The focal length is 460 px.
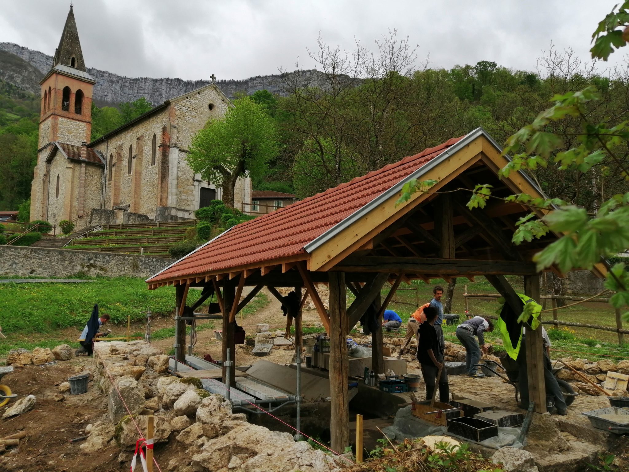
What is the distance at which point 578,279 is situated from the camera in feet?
86.5

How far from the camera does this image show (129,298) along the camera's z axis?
19.1 metres

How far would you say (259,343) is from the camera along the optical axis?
596 inches

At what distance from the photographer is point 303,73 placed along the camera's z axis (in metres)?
29.6

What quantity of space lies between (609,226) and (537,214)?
392 centimetres

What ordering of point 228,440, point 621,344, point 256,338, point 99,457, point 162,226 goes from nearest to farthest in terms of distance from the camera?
point 228,440 → point 99,457 → point 621,344 → point 256,338 → point 162,226

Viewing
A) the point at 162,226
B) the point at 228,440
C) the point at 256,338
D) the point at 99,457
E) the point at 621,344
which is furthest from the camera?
the point at 162,226

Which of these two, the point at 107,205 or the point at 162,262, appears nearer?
the point at 162,262

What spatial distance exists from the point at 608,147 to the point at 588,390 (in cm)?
706

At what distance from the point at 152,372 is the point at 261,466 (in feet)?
19.6

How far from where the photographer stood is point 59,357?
39.7 ft

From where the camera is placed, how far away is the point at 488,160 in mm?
5375

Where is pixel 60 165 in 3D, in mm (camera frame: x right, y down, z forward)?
(-25256, -7035, 45750)

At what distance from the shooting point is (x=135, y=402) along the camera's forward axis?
22.5ft

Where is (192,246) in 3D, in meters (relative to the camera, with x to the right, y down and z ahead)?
(-7.40, 0.62, 27.83)

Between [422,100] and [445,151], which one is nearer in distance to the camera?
[445,151]

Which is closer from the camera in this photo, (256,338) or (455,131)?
(256,338)

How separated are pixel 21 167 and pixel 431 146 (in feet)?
203

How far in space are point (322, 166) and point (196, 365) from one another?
1555 cm

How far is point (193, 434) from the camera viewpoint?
562 centimetres

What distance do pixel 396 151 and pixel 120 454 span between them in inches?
730

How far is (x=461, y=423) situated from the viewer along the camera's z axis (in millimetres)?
5492

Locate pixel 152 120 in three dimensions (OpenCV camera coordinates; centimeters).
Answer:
(-1420, -1012, 4028)
